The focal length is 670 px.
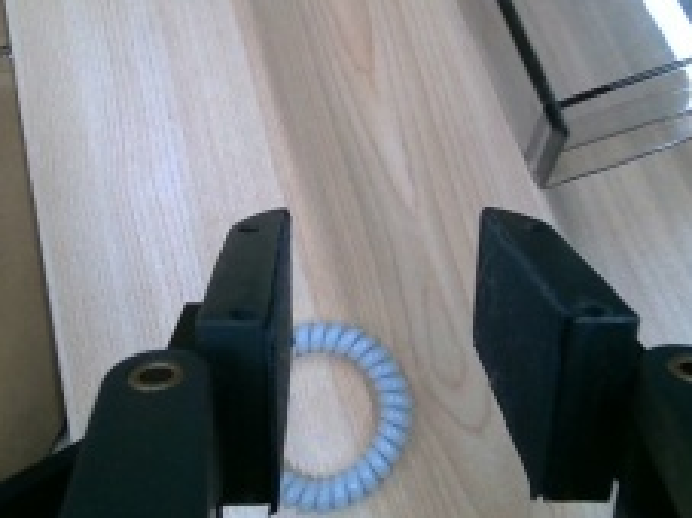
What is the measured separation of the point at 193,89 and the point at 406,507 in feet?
0.50

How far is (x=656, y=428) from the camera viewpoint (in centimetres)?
6.6

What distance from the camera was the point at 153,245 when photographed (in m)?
0.21

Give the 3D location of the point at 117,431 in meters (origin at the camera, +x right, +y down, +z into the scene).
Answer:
(-0.021, 0.016, 0.061)

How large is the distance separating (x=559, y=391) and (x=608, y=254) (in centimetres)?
14.2

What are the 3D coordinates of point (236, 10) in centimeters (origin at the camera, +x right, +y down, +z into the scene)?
(-4.0, -9.0, 23.4)

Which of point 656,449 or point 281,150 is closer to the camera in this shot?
point 656,449

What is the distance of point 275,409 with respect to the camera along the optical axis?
7.7cm

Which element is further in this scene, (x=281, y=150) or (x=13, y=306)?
(x=13, y=306)

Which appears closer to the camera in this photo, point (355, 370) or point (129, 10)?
point (355, 370)

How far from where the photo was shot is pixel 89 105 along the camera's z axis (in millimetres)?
229

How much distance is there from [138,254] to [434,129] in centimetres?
10.5

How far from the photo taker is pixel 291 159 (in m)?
0.22

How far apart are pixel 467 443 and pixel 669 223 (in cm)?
9.1

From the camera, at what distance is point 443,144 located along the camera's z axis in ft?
0.71

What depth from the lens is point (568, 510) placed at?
0.19 m

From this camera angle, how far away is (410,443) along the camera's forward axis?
0.645 ft

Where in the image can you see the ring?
(385, 406)
